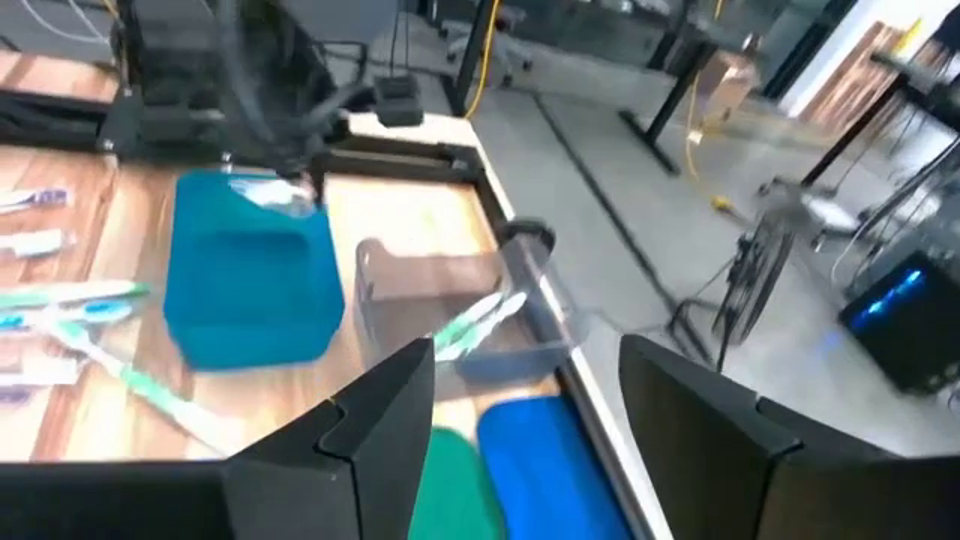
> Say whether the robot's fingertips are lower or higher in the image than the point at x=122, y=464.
higher
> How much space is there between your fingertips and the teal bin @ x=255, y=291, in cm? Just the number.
41.4
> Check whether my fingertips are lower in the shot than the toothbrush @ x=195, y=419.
no
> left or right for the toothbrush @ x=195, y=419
left
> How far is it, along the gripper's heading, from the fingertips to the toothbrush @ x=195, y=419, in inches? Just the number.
7.8
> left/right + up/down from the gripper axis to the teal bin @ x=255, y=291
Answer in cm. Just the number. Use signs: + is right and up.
(-23.1, -12.3)
